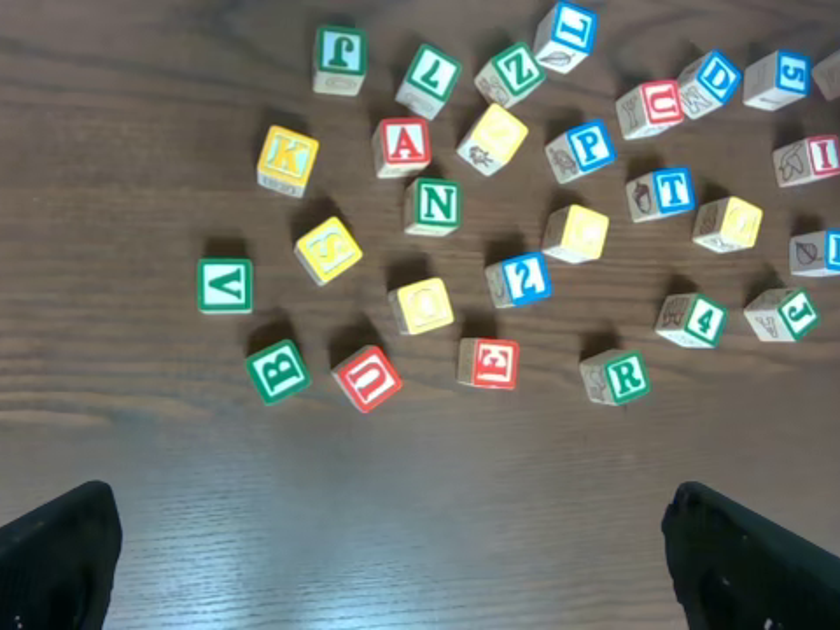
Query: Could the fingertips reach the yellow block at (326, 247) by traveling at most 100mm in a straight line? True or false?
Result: False
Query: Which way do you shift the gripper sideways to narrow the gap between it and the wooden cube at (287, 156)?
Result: left
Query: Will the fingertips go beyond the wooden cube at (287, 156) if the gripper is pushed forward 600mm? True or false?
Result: True
